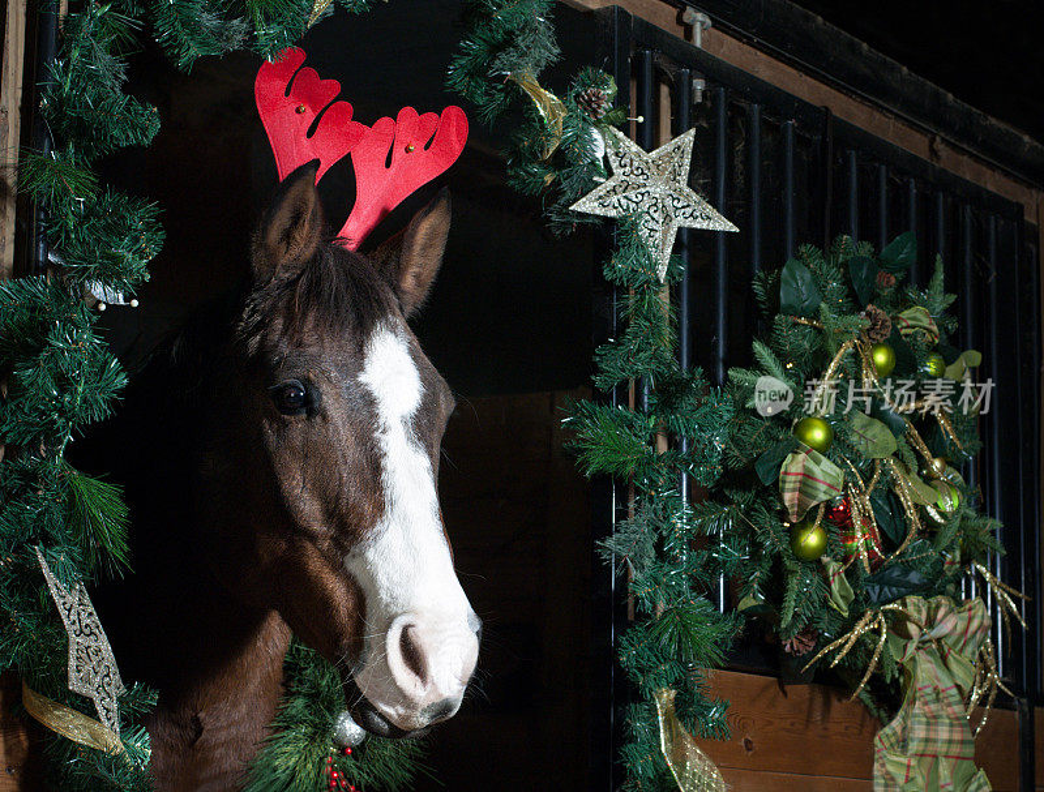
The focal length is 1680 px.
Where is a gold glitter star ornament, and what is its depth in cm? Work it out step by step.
Position in the image: (88, 650)
Opposite edges: (38, 548), (118, 733)
Span in pixels = √((118 - 38)² + (733 - 548)²) = 202 px
Physical span ≈ 19.6 cm
Distance from the camera = focal length × physical span / span in pixels = 1680 × 19.6 / 202 = 163.0 cm
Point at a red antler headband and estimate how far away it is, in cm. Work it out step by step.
Position in the image: (342, 136)
Opposite edges: (253, 89), (433, 178)
Span in pixels = √((433 - 253)² + (178 - 89)²) = 201 px
Physical span ≈ 23.3 cm
Distance from the camera = focal length × physical span / span in pixels = 1680 × 23.3 / 201 = 194.7 cm
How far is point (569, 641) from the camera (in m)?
2.242
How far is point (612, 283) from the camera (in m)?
2.070
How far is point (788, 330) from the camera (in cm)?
223.7
